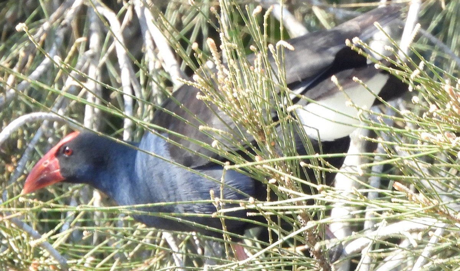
- From the camera's viewpoint, is point (49, 18) closer in than point (348, 57)?
= No.
- From the camera's viewpoint, is the swamphen closer in than point (237, 114)?
= No.
- is point (35, 182) further away than 60 inches from cam
= No.
- Tell me the distance between point (35, 182) and the swamphen @ (182, 183). Give it in inches. No need to be exact. Leave out the unit.
= 6
